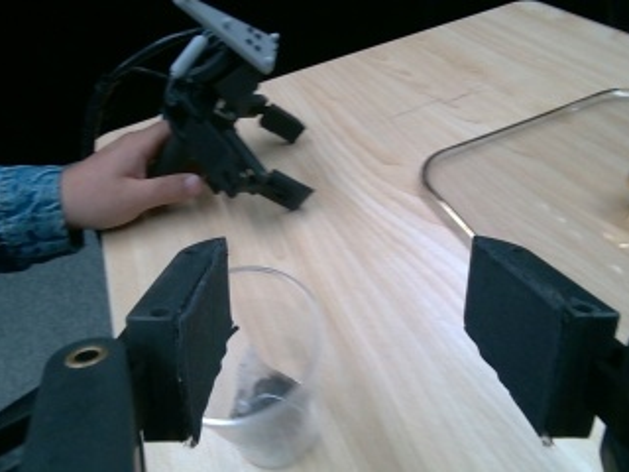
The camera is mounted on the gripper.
How far away from the viewer does pixel (20, 172) sit?
Answer: Roughly 32.6 cm
How far does pixel (508, 396) lie from the point of view of this shot?
Answer: Roughly 23.1 cm
Find out if pixel (490, 443) is farther than 50 cm from the camera
Answer: No
Range to pixel (199, 85)?
Answer: Roughly 30.4 cm
What's the camera's distance to pixel (484, 130)?
Answer: Roughly 39.7 cm
Compare pixel (384, 191) with pixel (225, 152): which one is closer to the camera?
Answer: Pixel (225, 152)
Give an estimate of the distance between pixel (225, 152) and pixel (490, 443).
Answer: Roughly 24.3 cm
